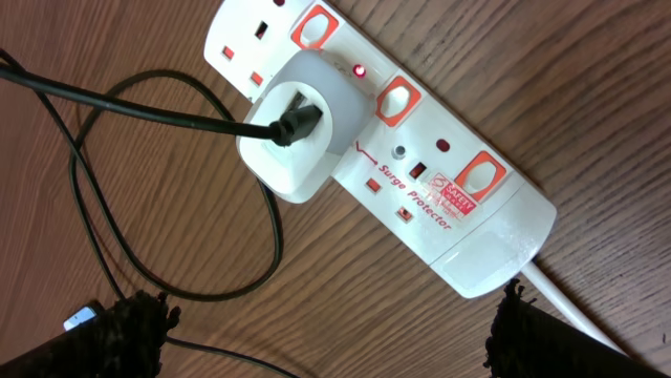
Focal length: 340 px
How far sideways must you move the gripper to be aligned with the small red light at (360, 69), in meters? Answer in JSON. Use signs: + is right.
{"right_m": 0.013}

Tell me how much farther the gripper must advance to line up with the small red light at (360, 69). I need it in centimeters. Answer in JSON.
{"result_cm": 10.2}

